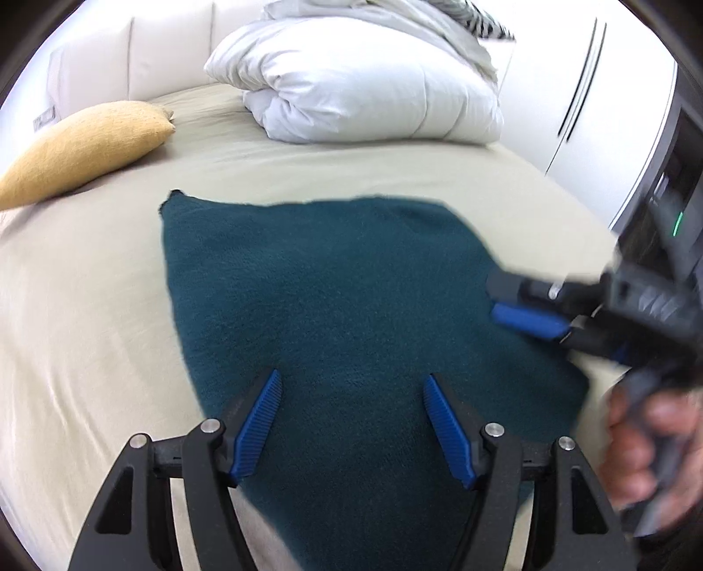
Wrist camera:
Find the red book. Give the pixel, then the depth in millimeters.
Not in the image

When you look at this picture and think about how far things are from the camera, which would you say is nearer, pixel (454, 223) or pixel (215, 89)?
Pixel (454, 223)

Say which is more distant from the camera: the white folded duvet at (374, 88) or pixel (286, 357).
The white folded duvet at (374, 88)

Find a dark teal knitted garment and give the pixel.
(343, 299)

